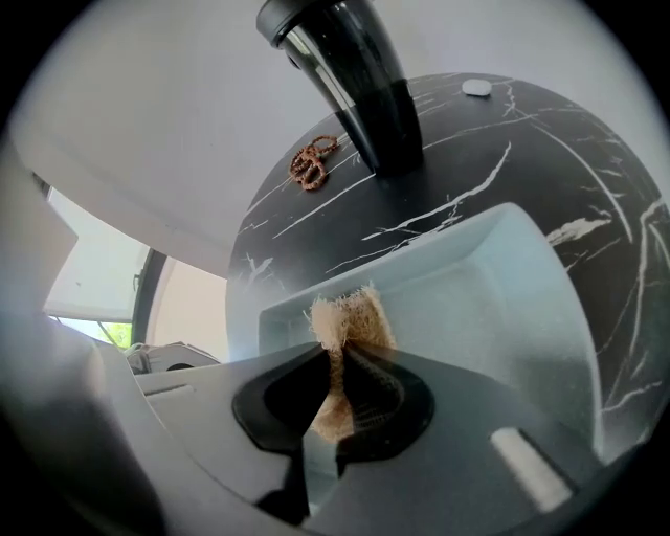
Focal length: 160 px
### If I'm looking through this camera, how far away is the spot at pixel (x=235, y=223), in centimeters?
55.9 cm.

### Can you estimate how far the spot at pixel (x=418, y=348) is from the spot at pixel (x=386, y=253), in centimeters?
7.6 cm.

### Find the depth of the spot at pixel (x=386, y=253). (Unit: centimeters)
13.0 cm.

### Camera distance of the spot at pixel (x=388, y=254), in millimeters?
129 mm.

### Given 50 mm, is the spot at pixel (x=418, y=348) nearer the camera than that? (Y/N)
N.

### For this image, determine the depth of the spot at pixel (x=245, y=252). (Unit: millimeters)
282 mm.

